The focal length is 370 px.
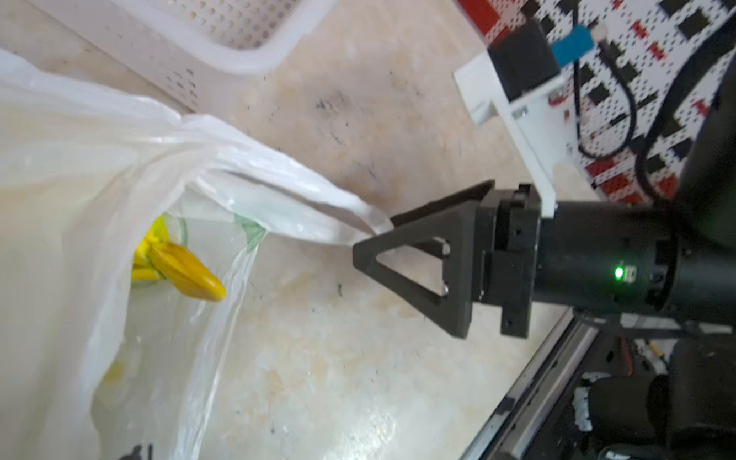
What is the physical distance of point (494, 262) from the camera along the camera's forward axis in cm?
19.6

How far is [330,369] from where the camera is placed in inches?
10.81

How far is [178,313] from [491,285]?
0.20m

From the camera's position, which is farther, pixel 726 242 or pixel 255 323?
pixel 255 323

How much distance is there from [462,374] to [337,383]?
11.7 cm

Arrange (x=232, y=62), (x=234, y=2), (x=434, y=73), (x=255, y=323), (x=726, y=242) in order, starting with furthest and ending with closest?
(x=434, y=73) → (x=234, y=2) → (x=255, y=323) → (x=232, y=62) → (x=726, y=242)

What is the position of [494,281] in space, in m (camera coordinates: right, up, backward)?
(0.062, -0.025, -0.199)

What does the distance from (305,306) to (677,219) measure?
0.22 meters

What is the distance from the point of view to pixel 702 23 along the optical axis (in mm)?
469

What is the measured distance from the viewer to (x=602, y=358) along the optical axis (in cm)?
39.0

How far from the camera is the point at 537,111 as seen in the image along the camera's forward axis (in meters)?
0.21

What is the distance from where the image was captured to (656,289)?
0.644ft

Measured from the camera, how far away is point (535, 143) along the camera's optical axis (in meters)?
0.20

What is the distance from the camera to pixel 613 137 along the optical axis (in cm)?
56.2

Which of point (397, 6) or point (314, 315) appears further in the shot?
point (397, 6)

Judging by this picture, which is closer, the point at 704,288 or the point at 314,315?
the point at 704,288

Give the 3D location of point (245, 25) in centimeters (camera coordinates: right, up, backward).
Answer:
(-11.7, 17.8, -35.1)

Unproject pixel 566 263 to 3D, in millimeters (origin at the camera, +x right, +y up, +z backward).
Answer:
(97, -17, -202)

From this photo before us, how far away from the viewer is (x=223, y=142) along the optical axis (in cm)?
19.6

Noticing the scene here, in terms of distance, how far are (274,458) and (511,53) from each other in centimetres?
26.4

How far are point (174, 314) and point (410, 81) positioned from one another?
337mm

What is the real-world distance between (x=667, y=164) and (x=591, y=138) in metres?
0.09

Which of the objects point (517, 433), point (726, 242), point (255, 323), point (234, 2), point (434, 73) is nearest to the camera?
point (726, 242)
